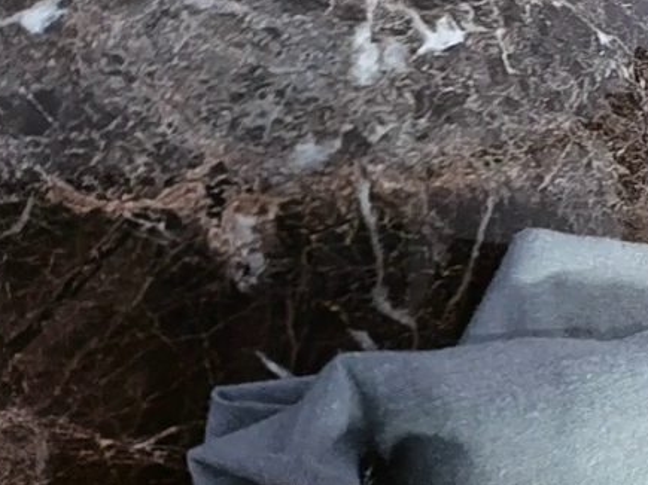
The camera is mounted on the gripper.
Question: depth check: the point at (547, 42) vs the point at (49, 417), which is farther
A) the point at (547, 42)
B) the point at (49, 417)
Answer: A) the point at (547, 42)

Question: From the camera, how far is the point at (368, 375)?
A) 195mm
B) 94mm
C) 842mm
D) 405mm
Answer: B) 94mm

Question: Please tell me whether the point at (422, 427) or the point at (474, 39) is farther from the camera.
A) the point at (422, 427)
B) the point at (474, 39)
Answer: B) the point at (474, 39)

